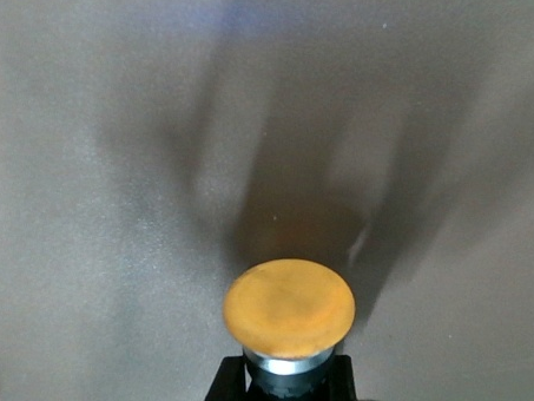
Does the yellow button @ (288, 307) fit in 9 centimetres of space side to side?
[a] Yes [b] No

[a] Yes

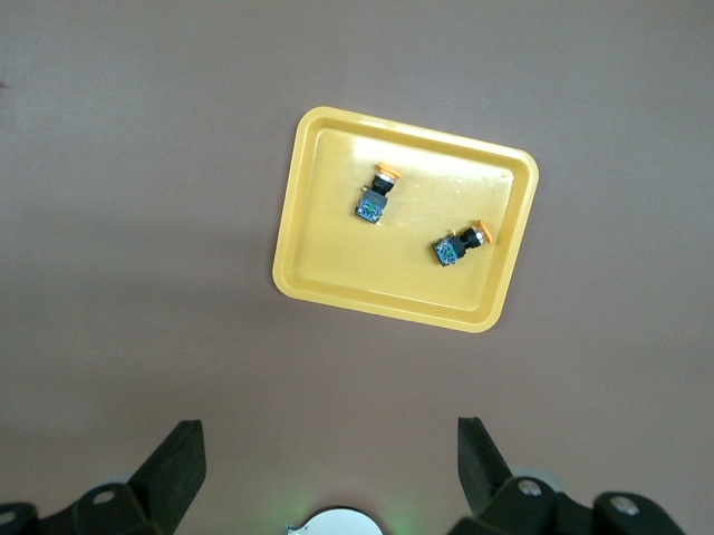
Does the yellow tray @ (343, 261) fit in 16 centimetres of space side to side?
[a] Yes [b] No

[b] No

